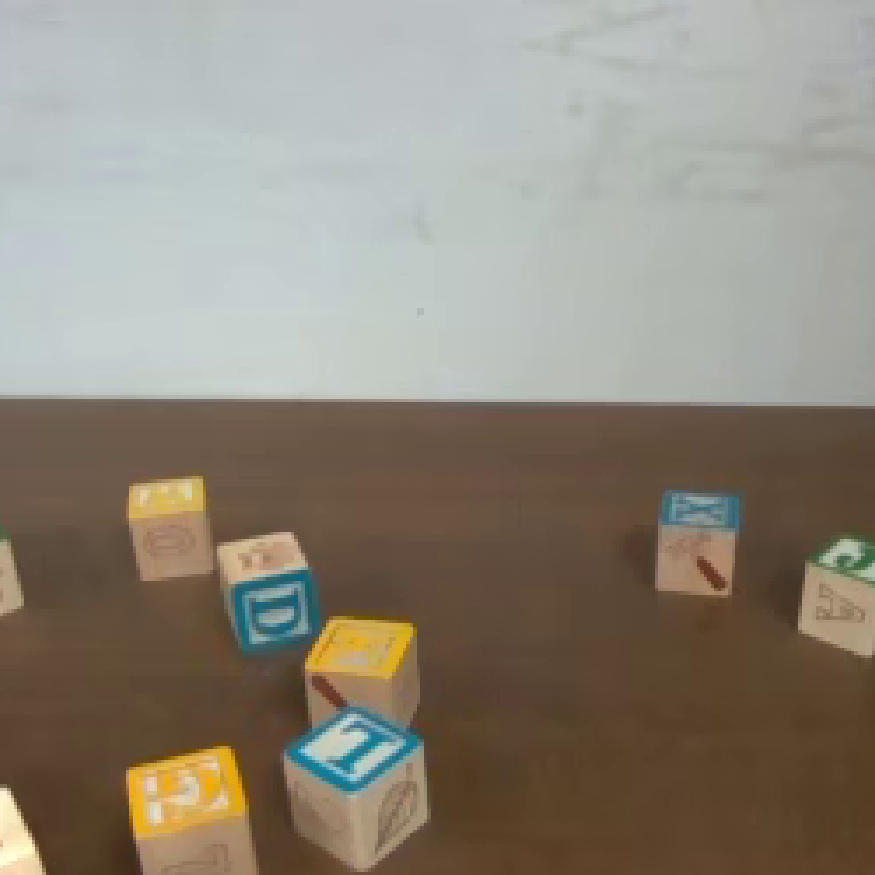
Judging by the image, how wide do you think the cube at [355, 764] is in cm? Round it. Digits only.
5
